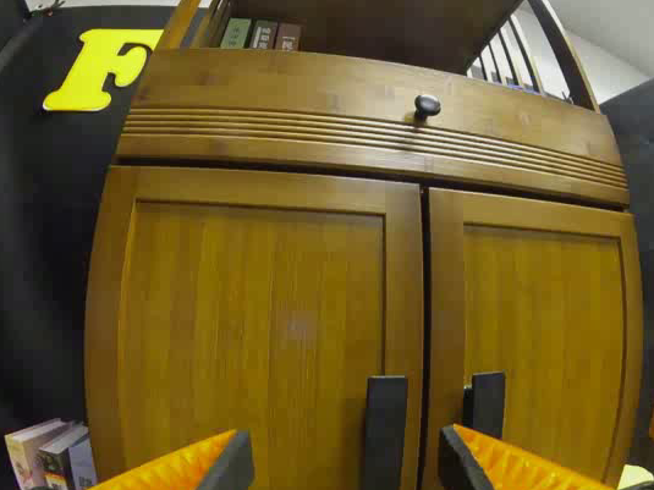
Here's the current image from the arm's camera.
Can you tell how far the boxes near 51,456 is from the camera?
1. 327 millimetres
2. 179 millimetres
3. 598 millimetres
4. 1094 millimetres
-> 1.
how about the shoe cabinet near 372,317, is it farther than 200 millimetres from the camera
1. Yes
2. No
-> 1.
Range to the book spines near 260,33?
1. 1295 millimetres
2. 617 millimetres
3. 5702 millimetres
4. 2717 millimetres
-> 2.
